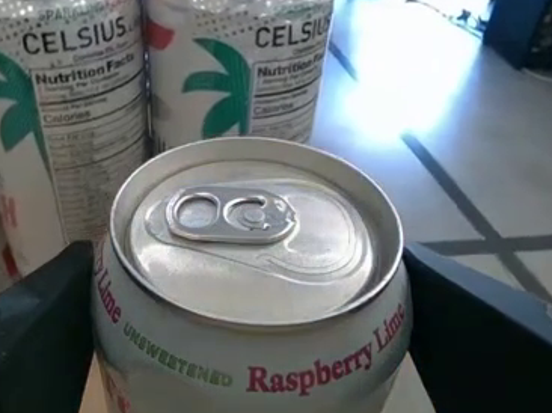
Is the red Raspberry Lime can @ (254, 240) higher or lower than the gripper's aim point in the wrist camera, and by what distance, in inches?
up 0.6
